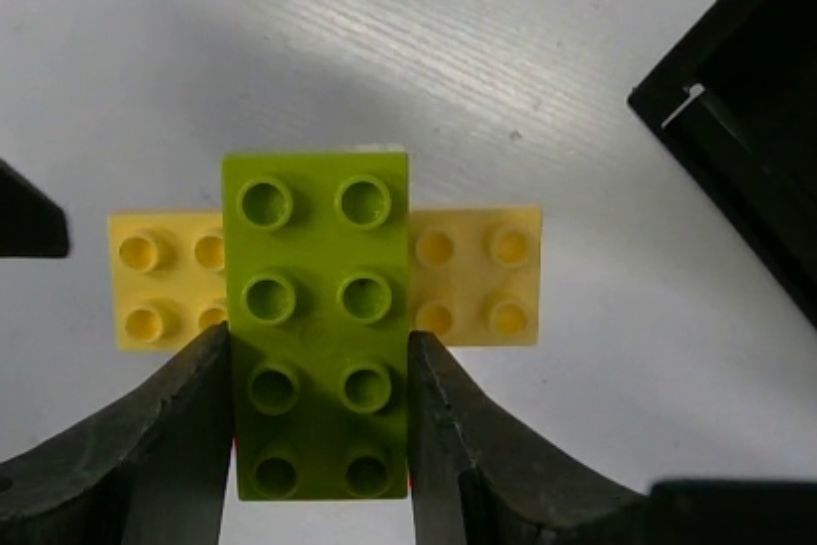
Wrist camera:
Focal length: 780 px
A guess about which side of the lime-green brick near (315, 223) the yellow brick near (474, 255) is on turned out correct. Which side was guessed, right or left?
right
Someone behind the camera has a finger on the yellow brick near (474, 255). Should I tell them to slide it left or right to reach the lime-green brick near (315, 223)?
left
